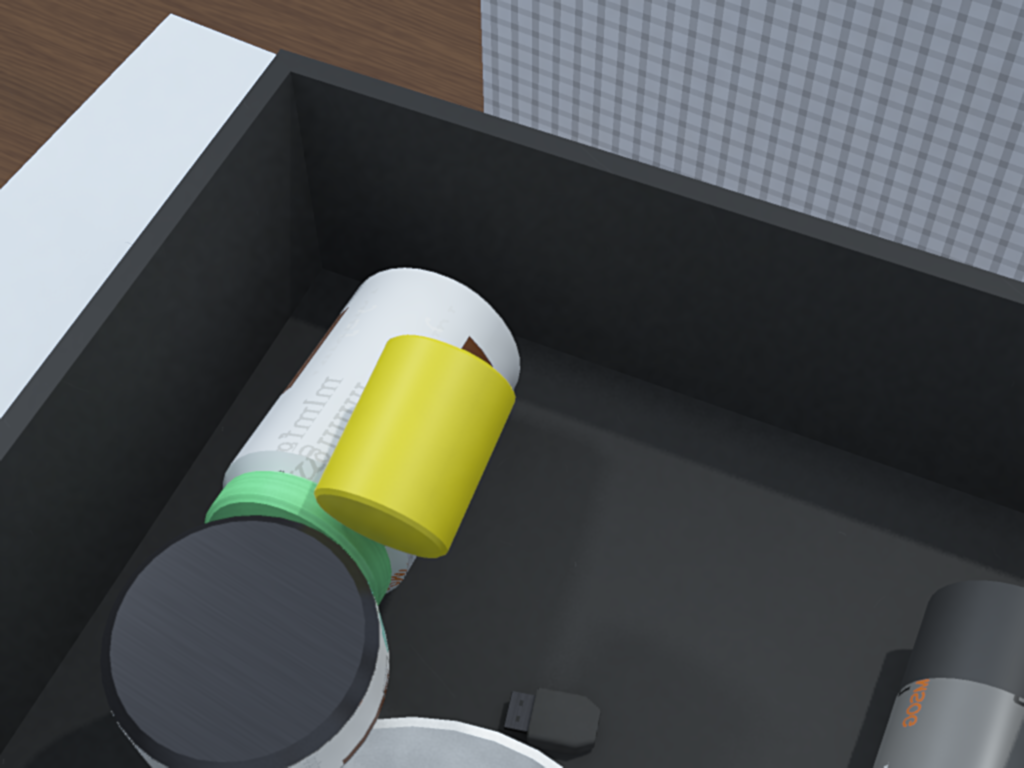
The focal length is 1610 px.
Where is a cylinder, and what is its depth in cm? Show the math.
Pixel: (416, 445)
Edge pixels: (373, 539), (458, 348)
Size in the image = √((458 − 373)² + (539 − 348)²) = 209 px
Actual size ≈ 7.0 cm
Depth = focal length × actual size / size in the image = 1610 × 7.0 / 209 = 53.9 cm
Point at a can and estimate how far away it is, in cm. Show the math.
Pixel: (246, 649)
Edge pixels: (102, 641), (386, 641)
Size in the image = 386 − 102 = 284 px
Actual size ≈ 8.6 cm
Depth = focal length × actual size / size in the image = 1610 × 8.6 / 284 = 48.8 cm
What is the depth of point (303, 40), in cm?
187.9
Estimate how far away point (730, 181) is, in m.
1.196
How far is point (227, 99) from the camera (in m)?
0.773
